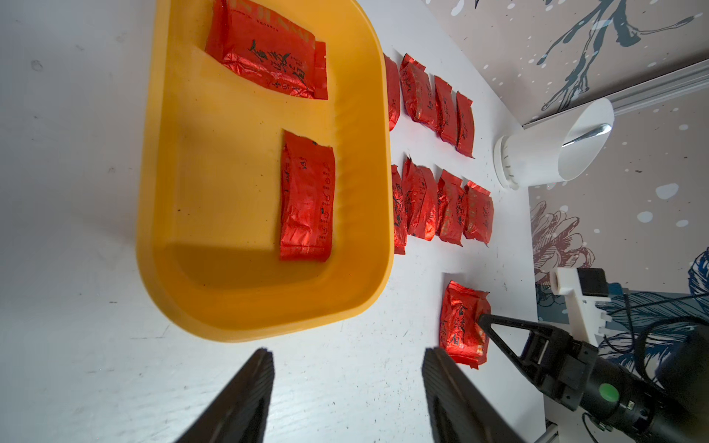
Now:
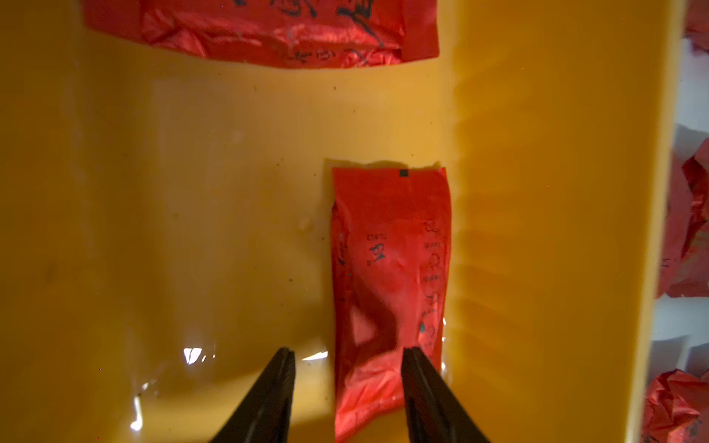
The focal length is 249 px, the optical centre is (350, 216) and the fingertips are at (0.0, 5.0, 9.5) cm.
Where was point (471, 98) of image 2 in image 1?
[340, 121]
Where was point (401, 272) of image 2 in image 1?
[313, 179]
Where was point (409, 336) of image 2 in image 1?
[317, 211]
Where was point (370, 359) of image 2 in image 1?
[298, 218]
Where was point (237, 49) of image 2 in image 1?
[251, 75]
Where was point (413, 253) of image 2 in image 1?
[318, 173]
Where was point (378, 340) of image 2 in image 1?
[302, 208]
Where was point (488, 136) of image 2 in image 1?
[347, 134]
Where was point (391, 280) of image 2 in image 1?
[309, 180]
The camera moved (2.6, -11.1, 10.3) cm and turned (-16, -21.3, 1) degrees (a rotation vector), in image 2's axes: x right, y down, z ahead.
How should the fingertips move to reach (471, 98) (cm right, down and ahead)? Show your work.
Match in image 1: (340, 121)
Lens distortion: small, but non-square pixels can throw off triangulation
Estimated depth ≈ 10.4 cm
Right of the camera ≈ 5.1 cm
Down from the camera ≈ -4.6 cm
From the fingertips = (right, down, depth) − fingertips = (5.1, -4.6, 10.4) − (0.0, 5.0, 9.5) = (5.1, -9.6, 0.9) cm
If I closed now, would that point be between the fingertips? no
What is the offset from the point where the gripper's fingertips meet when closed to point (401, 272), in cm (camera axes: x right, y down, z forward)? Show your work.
Match in image 1: (313, 179)
Lens distortion: small
With the camera's turn undone = (313, 179) rotated by (16, 21.3, -1) degrees = (407, 101)
Shift in y = 101 − 272 = -171 px
Pixels from centre = 101 − 216 = -115 px
Depth = (focal length × move down − pixels from centre × move ahead) ÷ shift = (249 × (-11.1) − (-115) × 10.3) ÷ (-171) = (-2763.9 − (-1184.5)) ÷ (-171) = -1579.4 ÷ (-171) = 9.2 cm
Right of the camera = (x − centre x) × depth ÷ focal length = (401 − 350) × 9.2 ÷ 249 = 1.9 cm
Down from the camera = (y − centre y) × depth ÷ focal length = (272 − 216) × 9.2 ÷ 249 = 2.1 cm
From the fingertips = (right, down, depth) − fingertips = (1.9, 2.1, 9.2) − (0.0, 5.0, 9.5) = (1.9, -2.9, -0.3) cm
If I closed now, would that point be between the fingertips? no
